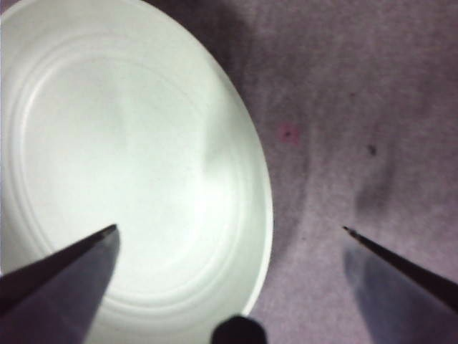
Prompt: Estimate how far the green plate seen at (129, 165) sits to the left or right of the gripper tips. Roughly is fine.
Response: Around 6 cm left.

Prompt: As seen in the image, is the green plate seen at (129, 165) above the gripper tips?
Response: Yes.

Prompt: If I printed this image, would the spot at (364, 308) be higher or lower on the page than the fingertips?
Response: The spot at (364, 308) is lower in the image.

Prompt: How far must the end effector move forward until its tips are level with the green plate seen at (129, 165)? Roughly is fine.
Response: About 6 cm.

